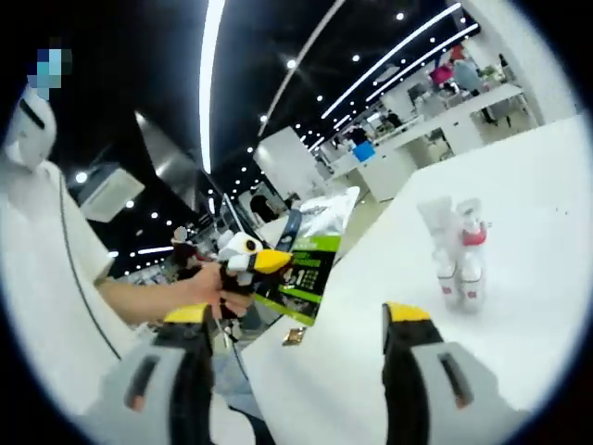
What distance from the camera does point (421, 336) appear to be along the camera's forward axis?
62mm

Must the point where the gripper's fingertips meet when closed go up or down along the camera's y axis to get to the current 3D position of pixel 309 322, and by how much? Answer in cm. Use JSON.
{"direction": "down", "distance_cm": 4.1}

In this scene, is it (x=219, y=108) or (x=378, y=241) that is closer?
(x=378, y=241)

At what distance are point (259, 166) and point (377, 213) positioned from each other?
3438mm

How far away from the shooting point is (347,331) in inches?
13.91

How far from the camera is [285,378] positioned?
12.11 inches

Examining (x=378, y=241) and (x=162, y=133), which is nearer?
(x=162, y=133)

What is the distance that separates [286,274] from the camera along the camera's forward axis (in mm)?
225

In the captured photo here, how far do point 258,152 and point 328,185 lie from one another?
2.127 metres

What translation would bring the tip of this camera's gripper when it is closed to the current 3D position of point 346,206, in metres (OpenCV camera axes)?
(0.043, -0.072, 0.088)

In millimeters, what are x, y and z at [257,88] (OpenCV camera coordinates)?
(-679, -2196, 2636)

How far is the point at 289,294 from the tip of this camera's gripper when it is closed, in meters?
0.085

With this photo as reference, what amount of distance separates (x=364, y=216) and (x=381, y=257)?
257.7cm

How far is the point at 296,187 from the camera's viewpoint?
455.9cm

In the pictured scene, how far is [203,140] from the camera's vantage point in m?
2.607

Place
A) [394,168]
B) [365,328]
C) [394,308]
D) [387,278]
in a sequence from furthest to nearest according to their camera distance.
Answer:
[394,168], [387,278], [365,328], [394,308]

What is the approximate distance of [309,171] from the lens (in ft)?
15.235

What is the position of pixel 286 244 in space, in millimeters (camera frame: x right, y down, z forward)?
(-15, 32, 259)

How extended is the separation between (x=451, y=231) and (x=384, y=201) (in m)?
2.920

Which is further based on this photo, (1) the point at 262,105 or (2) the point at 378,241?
(1) the point at 262,105

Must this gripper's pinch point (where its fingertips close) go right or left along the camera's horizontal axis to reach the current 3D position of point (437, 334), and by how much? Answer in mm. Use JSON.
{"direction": "right", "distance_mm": 52}

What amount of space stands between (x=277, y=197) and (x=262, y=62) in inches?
134.64

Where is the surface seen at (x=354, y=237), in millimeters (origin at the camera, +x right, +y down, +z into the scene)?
(756, 231, 2519)

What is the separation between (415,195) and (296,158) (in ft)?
13.682

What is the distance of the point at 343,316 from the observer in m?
0.407

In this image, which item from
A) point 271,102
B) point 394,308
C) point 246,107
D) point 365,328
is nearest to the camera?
point 394,308

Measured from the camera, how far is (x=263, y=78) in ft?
8.062
